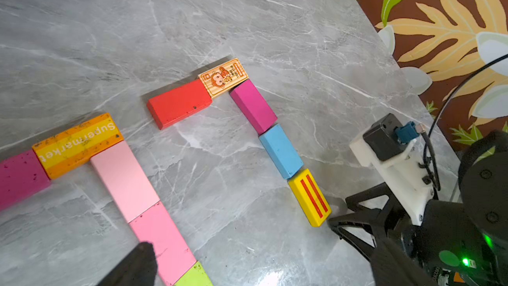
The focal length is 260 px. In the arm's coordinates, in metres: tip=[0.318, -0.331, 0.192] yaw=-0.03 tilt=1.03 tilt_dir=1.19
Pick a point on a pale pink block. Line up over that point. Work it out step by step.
Pale pink block: at (154, 229)
Going straight down, the gripper lands at: (167, 252)
Gap right in the picture ≈ -0.014 m
Gap up in the picture ≈ 0.017 m
Picture right, in the arm's axes = (cos(yaw), sin(yaw)) = (cos(-0.03), sin(-0.03)) = (1.000, -0.030)
Picture up, in the arm's axes = (-sin(yaw), cos(yaw)) = (0.030, 1.000)
Move = gap right · picture right + gap up · picture up = -0.014 · (1.000, -0.030) + 0.017 · (0.030, 1.000) = (-0.013, 0.017) m
Target = tip + move = (0.318, -0.331) + (-0.013, 0.017) = (0.305, -0.314) m
Length of the move = √((-0.013)² + 0.017²) = 0.021 m
Lined up already (within 0.02 m)? 0.021 ≥ 0.02, so no
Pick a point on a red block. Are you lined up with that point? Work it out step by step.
Red block: at (180, 102)
Going straight down, the gripper lands at: (167, 252)
Gap right in the picture ≈ -0.008 m, ignoring height (the point only appears right of the landing spot because of the viewpoint)
Gap up in the picture ≈ 0.130 m
Picture right, in the arm's axes = (cos(yaw), sin(yaw)) = (cos(-0.03), sin(-0.03)) = (1.000, -0.030)
Picture up, in the arm's axes = (-sin(yaw), cos(yaw)) = (0.030, 1.000)
Move = gap right · picture right + gap up · picture up = -0.008 · (1.000, -0.030) + 0.130 · (0.030, 1.000) = (-0.004, 0.130) m
Target = tip + move = (0.318, -0.331) + (-0.004, 0.130) = (0.314, -0.201) m
Length of the move = √((-0.004)² + 0.130²) = 0.130 m
Lined up (within 0.02 m)? 0.130 ≥ 0.02, so no
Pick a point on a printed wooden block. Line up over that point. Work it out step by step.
Printed wooden block: at (66, 151)
Going straight down, the gripper lands at: (167, 252)
Gap right in the picture ≈ -0.090 m
Gap up in the picture ≈ 0.068 m
Picture right, in the arm's axes = (cos(yaw), sin(yaw)) = (cos(-0.03), sin(-0.03)) = (1.000, -0.030)
Picture up, in the arm's axes = (-sin(yaw), cos(yaw)) = (0.030, 1.000)
Move = gap right · picture right + gap up · picture up = -0.090 · (1.000, -0.030) + 0.068 · (0.030, 1.000) = (-0.088, 0.071) m
Target = tip + move = (0.318, -0.331) + (-0.088, 0.071) = (0.230, -0.260) m
Length of the move = √((-0.088)² + 0.071²) = 0.113 m
Lined up already (within 0.02 m)? 0.113 ≥ 0.02, so no
